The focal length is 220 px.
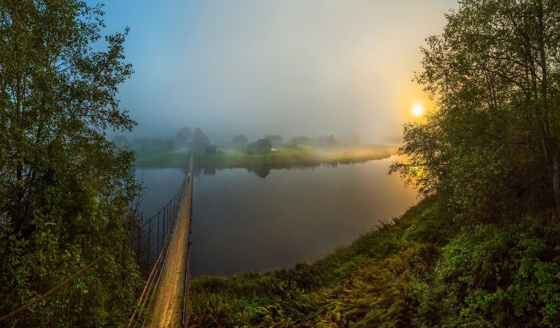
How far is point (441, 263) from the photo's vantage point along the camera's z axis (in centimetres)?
945

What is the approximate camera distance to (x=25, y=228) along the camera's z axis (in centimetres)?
729

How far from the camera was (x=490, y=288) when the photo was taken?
263 inches

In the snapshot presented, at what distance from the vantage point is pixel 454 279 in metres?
8.03

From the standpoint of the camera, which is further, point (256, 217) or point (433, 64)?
point (256, 217)

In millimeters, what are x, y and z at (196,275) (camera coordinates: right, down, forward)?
(-8198, 11000, 21891)

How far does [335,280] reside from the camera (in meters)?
16.4

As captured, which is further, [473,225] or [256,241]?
[256,241]

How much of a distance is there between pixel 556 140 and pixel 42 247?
55.2 ft

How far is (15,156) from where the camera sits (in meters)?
6.84

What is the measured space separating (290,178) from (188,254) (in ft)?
183

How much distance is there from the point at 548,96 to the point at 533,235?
4.51 metres

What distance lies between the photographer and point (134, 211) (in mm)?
22484

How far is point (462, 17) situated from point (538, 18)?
7.60ft

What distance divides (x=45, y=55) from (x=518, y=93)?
1649 centimetres

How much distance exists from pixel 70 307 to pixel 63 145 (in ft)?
18.9

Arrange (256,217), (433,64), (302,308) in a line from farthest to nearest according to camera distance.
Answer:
(256,217) → (302,308) → (433,64)

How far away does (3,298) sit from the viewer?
6.47 meters

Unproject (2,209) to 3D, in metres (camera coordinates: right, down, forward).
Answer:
(-8.79, 1.46, 7.05)

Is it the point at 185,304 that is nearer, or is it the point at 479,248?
the point at 479,248

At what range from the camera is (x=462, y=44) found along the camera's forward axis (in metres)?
9.05

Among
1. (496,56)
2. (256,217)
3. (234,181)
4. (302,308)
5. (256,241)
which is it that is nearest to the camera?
(496,56)

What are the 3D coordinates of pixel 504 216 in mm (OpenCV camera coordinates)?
(7419, 1733, 7344)
